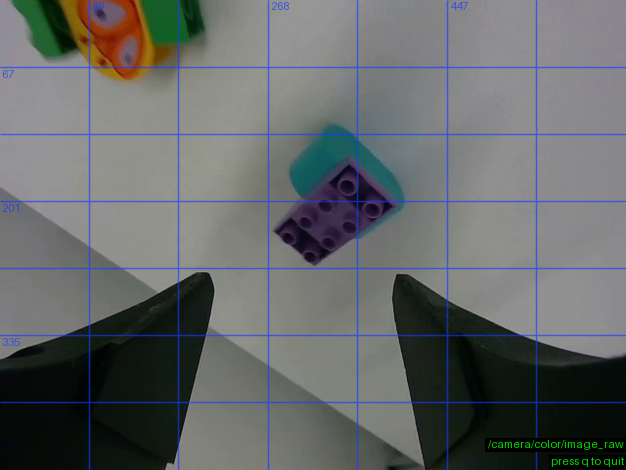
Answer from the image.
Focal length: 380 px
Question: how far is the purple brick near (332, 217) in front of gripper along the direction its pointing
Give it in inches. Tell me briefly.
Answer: 1.8 in in the pointing direction.

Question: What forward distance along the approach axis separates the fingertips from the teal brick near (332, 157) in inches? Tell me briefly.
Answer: 2.8 in from the fingertips.

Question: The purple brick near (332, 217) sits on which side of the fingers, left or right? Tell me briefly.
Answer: Right for the purple brick near (332, 217).

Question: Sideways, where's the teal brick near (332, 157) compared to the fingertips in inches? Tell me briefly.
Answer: Roughly 0.6 in to the right.

